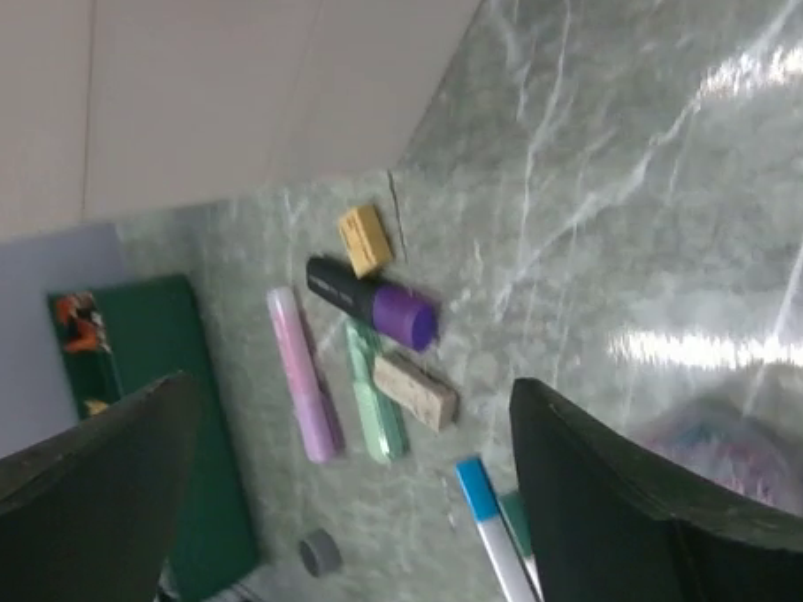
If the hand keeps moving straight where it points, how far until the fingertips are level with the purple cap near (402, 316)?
About 13.5 cm.
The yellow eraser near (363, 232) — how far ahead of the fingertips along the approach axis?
About 17.8 cm.
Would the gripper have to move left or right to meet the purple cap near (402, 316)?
Right.
